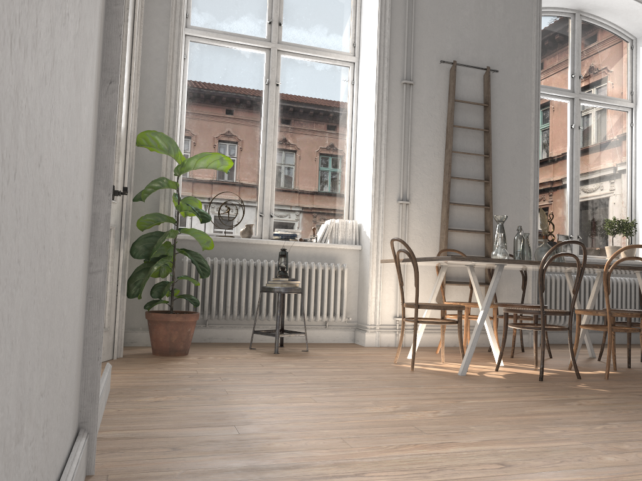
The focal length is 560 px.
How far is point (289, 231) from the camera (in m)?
5.276
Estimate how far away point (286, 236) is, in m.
5.256
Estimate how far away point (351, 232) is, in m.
5.490
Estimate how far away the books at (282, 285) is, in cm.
467.6
